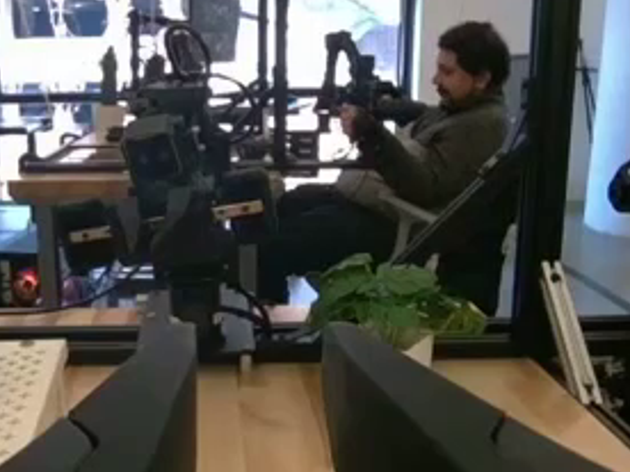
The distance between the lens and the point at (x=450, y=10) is 4.364 m.
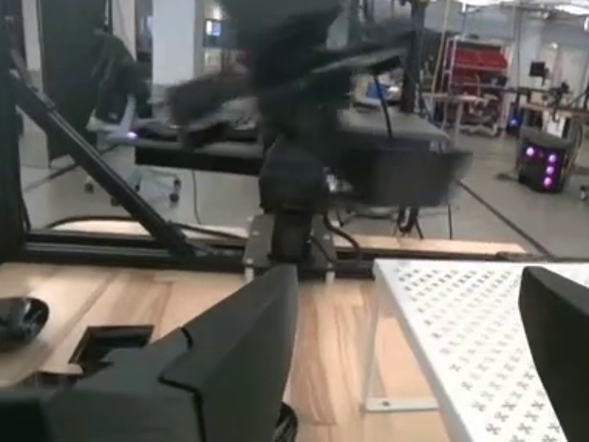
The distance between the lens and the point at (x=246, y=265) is 0.682 m.
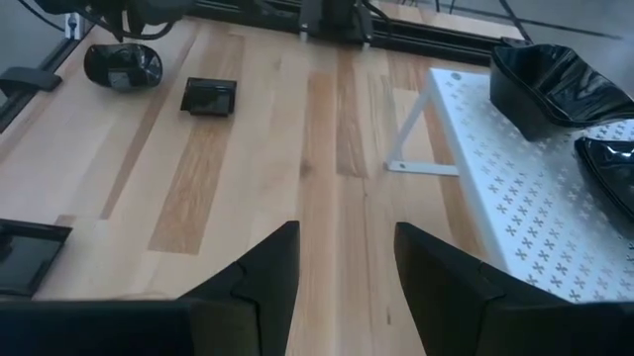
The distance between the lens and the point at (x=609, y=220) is 0.219 m.
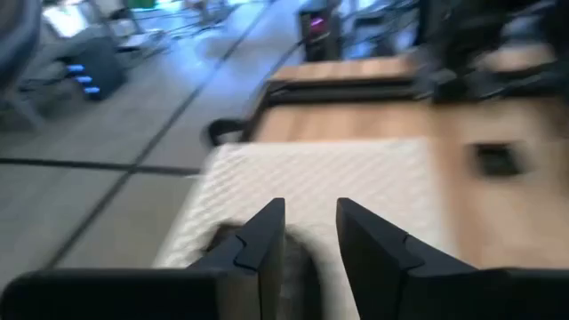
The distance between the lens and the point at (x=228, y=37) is 3.875 m.
